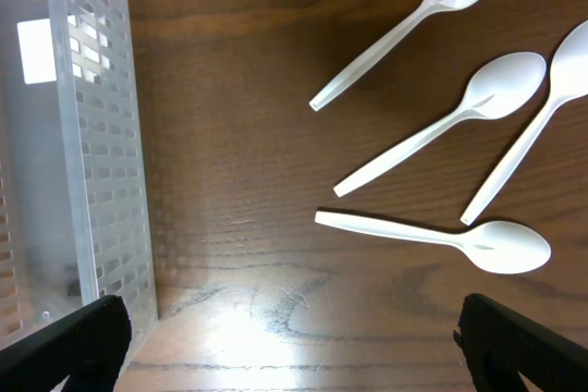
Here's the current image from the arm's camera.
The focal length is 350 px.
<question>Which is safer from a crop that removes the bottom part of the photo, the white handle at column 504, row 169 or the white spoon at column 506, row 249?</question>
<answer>The white handle</answer>
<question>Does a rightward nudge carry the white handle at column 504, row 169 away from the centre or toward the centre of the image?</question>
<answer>Away from the centre</answer>
